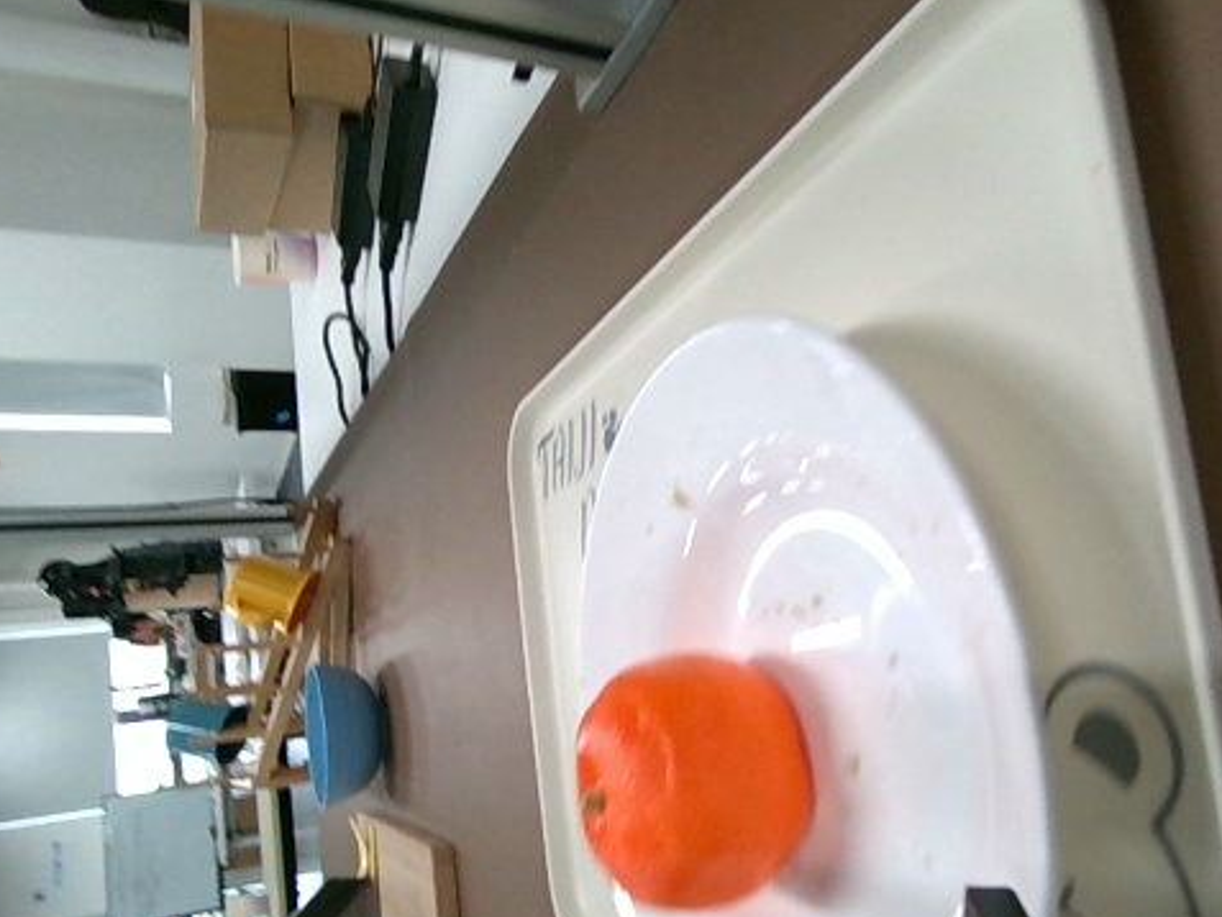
> How wide is the orange, so I know how far to open the claw, in cm? Tell me briefly.
6.6 centimeters, roughly.
> What is the true 3D distance from the tray at [946, 216] to the plate at [785, 528], in cm? Tell me briefly.
Straight line: 9.9 centimeters.
> How far is the plate from me, looking through this camera, in cm? Tell me briefly.
I'd estimate 29.2 centimeters.
> What is the distance between the camera and the orange, in cm? Tell me briefly.
Estimated at 27.0 centimeters.
